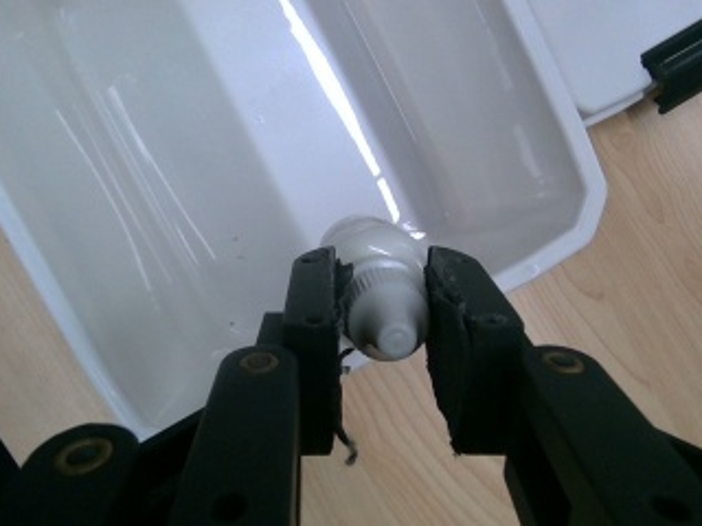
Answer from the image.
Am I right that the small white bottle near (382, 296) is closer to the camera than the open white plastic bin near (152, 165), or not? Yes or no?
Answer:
yes
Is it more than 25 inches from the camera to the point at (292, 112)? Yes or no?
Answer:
no
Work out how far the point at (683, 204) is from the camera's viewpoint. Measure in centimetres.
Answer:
29.9 centimetres
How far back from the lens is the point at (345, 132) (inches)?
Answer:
10.9 inches
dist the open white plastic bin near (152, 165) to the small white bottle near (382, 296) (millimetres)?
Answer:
220 millimetres
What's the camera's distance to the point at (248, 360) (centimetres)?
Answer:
7.2 centimetres
